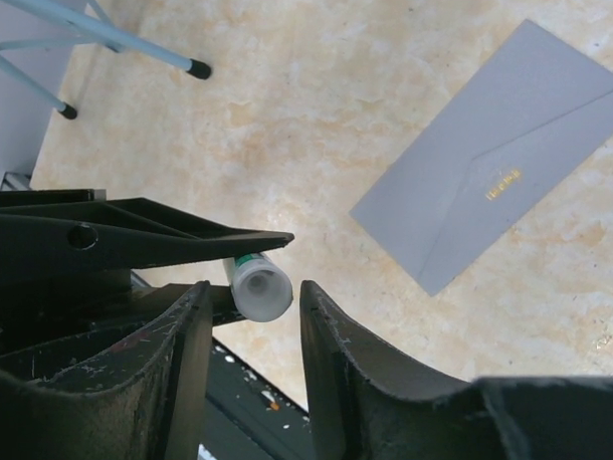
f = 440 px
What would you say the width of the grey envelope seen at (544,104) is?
11.1 centimeters.
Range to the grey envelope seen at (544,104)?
34.9 centimeters.
